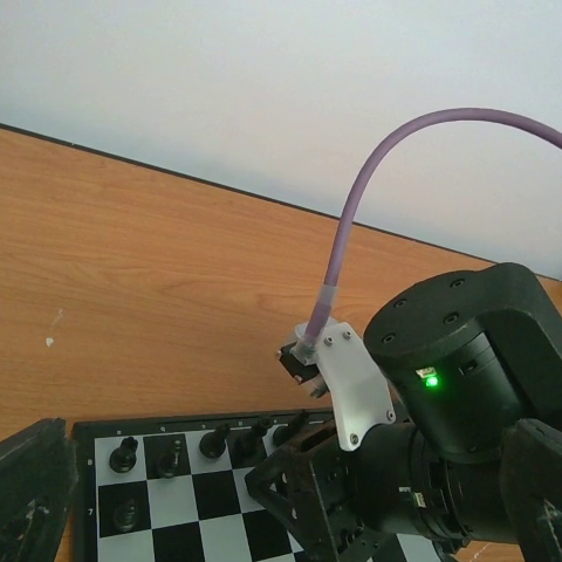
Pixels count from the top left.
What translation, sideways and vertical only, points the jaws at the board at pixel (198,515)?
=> 6.0 cm left, 20.1 cm down
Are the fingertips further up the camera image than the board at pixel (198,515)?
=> yes
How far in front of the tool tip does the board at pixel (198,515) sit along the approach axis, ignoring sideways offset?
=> 14.2 cm
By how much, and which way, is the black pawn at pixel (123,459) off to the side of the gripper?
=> 10.9 cm left
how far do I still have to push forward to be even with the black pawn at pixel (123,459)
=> 15.3 cm
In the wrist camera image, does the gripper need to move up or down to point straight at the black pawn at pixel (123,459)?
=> down
